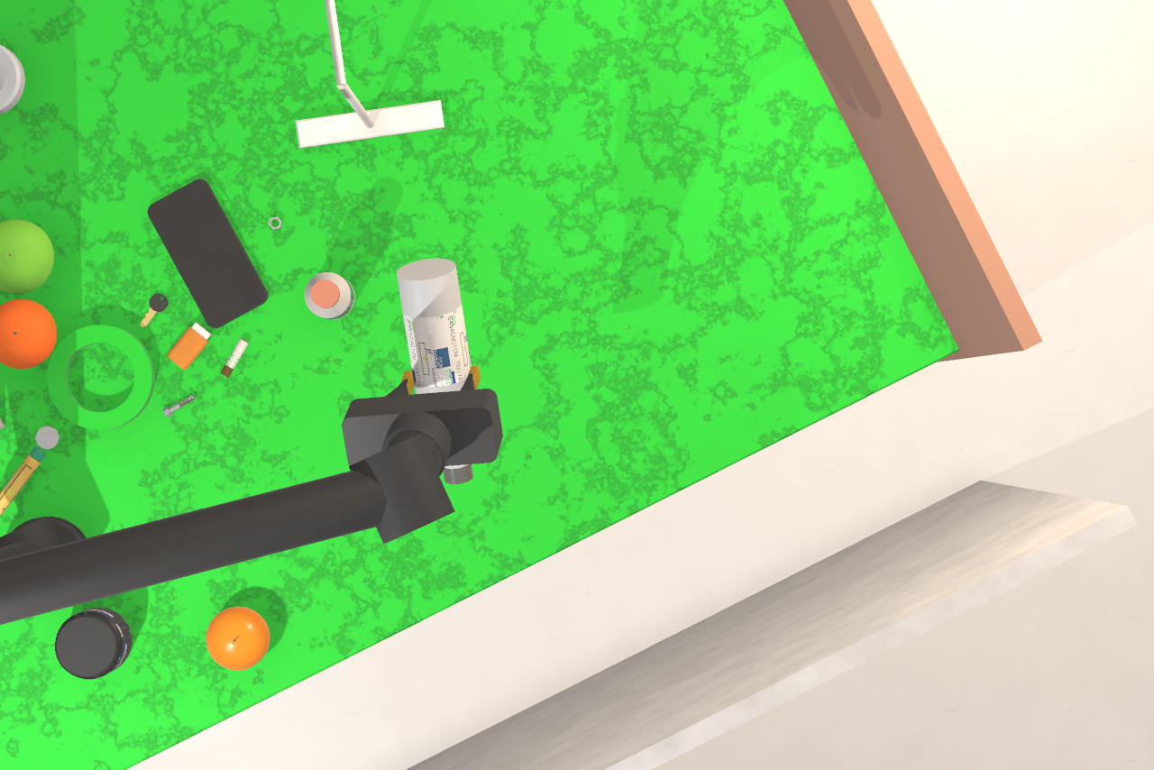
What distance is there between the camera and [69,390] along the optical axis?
134.09 inches

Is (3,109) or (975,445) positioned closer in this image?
(3,109)

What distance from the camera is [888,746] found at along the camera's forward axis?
13.166ft

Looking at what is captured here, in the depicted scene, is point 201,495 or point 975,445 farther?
point 975,445

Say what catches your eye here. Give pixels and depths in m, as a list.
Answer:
- phone (207, 253): 3.405 m
- bottle (435, 334): 3.117 m

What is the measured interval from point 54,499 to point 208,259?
313 millimetres

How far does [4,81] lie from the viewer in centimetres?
337.9

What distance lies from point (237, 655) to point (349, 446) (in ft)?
1.37

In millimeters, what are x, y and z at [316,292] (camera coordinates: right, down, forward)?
(-276, -98, 3307)

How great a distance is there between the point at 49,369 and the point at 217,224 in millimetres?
241

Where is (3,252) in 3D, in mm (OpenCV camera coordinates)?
(-614, -141, 3339)

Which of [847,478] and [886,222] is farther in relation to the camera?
[847,478]

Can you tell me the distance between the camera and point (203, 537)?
9.303ft

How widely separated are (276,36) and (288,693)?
983mm

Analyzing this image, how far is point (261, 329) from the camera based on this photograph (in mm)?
3412

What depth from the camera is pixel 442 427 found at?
9.833 feet

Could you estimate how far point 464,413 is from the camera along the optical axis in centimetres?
300.3

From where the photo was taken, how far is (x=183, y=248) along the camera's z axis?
340.5 cm
